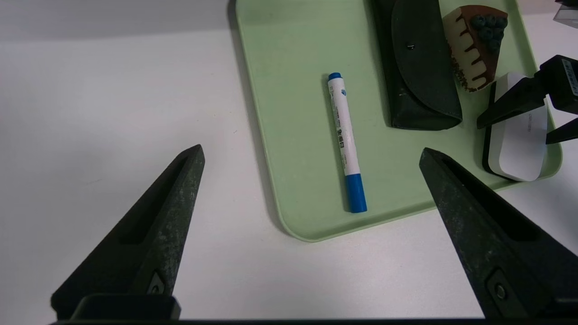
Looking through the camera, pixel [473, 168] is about 0.34 meters away.
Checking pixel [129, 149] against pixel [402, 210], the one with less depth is pixel [129, 149].
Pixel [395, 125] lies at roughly 0.32 meters from the camera.
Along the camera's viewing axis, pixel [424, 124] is 0.32 meters out.
